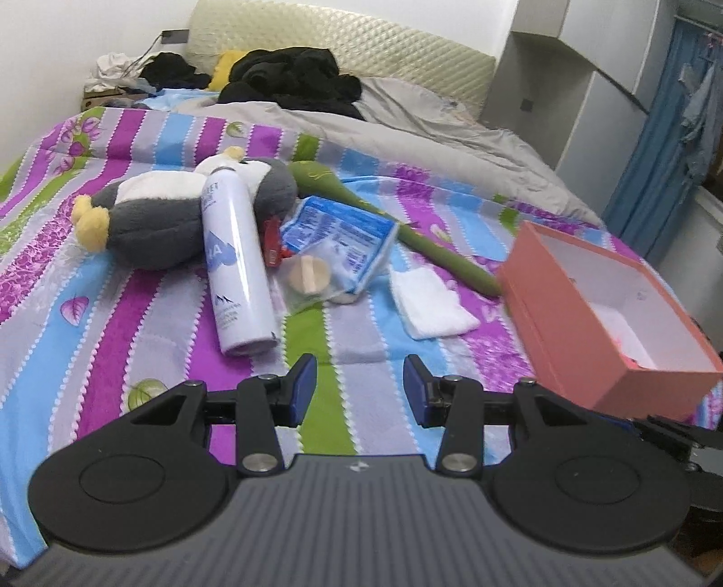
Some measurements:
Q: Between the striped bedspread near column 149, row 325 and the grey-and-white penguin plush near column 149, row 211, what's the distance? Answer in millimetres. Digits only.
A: 119
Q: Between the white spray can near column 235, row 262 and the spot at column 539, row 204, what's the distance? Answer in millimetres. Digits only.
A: 842
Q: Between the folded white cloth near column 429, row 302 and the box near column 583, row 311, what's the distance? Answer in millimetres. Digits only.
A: 196
